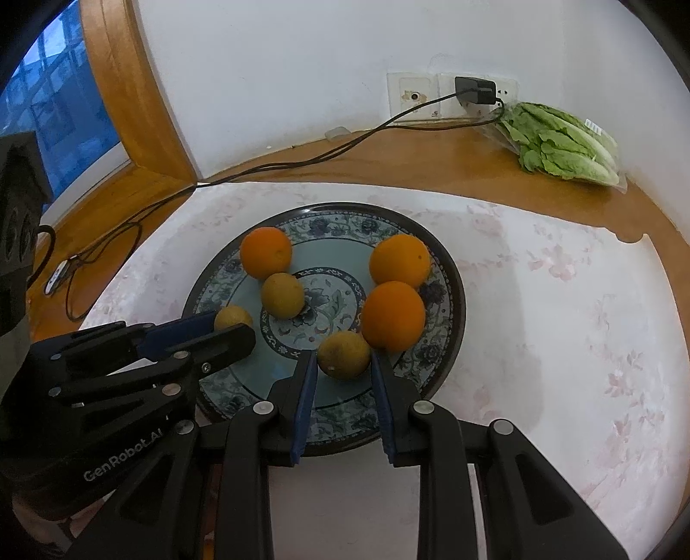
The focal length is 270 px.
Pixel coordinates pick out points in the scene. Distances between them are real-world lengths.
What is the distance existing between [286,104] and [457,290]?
368mm

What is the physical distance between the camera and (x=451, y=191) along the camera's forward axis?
0.236m

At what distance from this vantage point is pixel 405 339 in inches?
4.73

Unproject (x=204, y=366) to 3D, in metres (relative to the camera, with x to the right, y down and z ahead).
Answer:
(-0.063, 0.034, 0.103)

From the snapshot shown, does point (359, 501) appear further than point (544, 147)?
No

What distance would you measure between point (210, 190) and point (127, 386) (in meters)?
0.332

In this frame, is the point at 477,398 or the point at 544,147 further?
the point at 544,147

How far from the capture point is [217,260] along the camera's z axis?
18.5 centimetres

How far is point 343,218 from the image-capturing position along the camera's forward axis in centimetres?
20.1

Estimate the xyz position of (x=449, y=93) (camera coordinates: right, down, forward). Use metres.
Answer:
(0.174, -0.329, 0.330)

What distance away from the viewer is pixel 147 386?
0.237 ft

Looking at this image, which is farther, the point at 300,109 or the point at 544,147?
the point at 300,109

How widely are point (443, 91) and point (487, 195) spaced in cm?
25.7

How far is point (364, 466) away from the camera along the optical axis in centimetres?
10.6

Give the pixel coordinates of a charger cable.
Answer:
(268, 166)

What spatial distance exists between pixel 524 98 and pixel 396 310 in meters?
0.550

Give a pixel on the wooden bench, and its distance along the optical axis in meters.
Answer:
(388, 168), 0.279 meters

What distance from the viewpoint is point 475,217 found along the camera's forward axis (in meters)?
0.200

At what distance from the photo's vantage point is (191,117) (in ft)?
0.947
